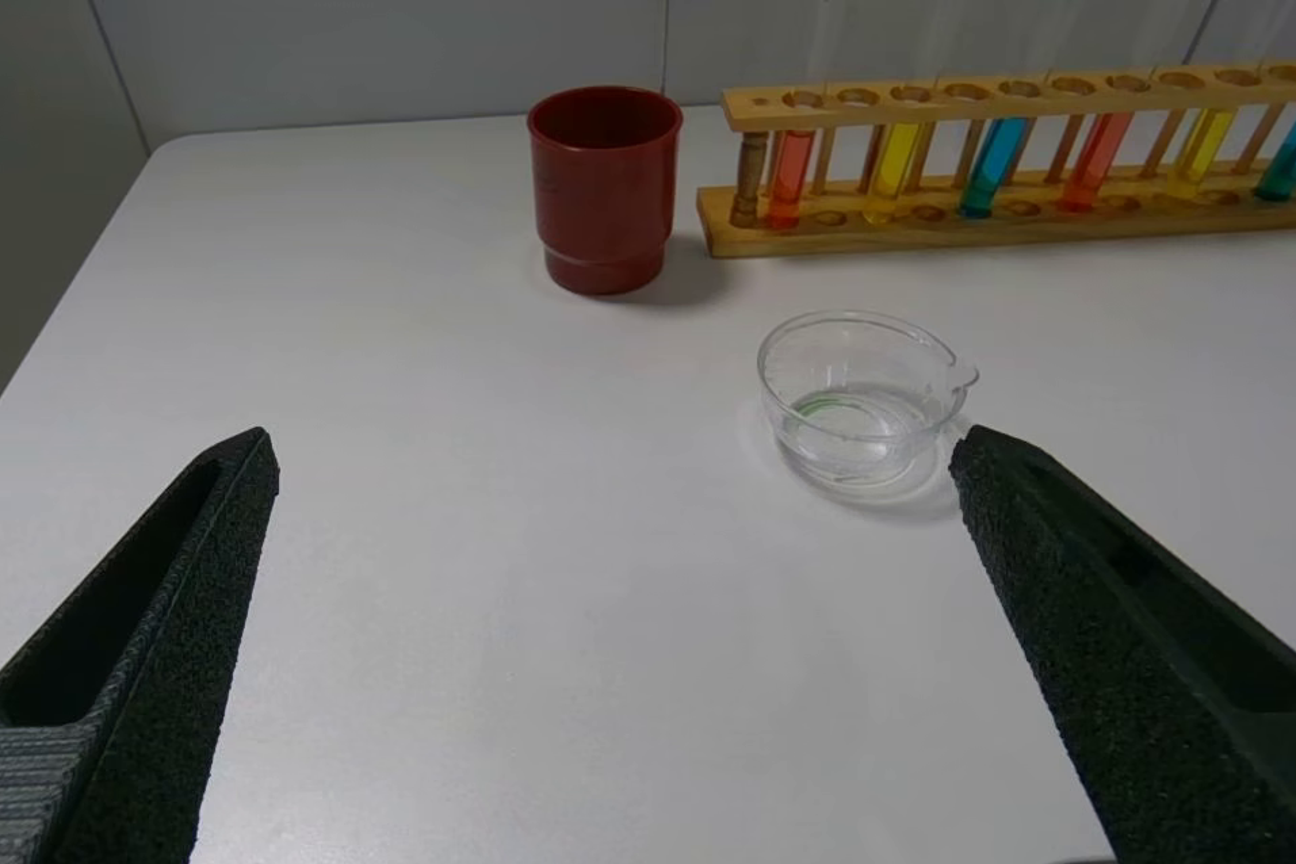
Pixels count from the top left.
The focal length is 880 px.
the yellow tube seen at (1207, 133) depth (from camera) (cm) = 46.9
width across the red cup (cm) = 7.3
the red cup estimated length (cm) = 11.3
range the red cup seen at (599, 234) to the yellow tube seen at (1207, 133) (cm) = 33.5
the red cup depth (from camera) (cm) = 46.5
